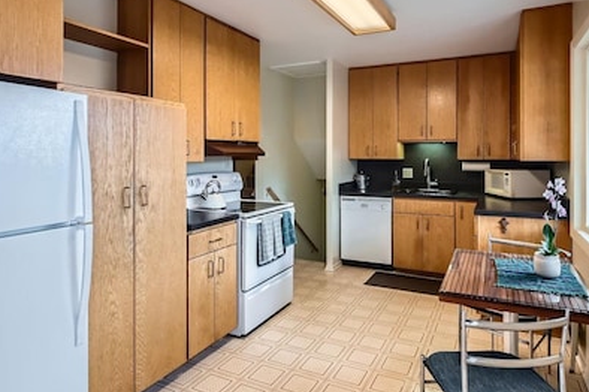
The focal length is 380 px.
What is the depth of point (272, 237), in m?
3.068
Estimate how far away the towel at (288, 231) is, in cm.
332.2
